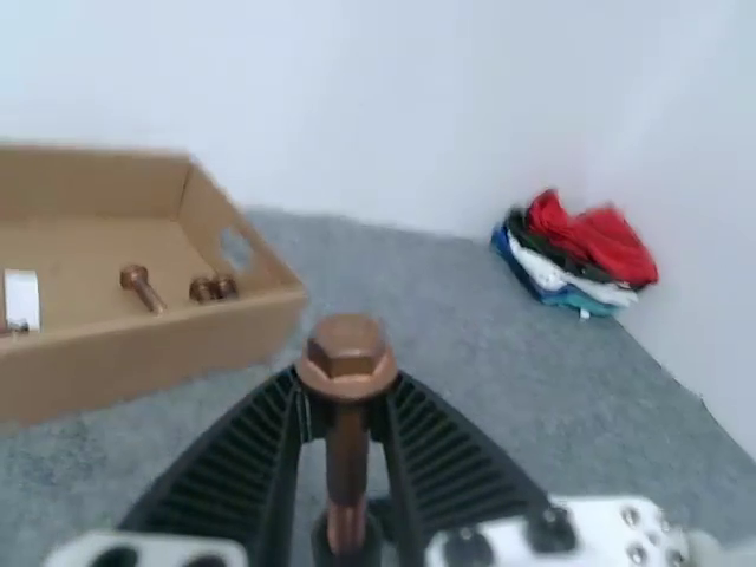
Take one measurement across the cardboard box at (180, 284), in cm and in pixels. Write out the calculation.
True size ≈ 17.7 cm
Endpoints: (38, 284), (301, 284)
Size in the image = 301 − 38 = 263 px
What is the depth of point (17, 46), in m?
0.397
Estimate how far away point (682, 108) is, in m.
0.702
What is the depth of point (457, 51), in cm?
56.1
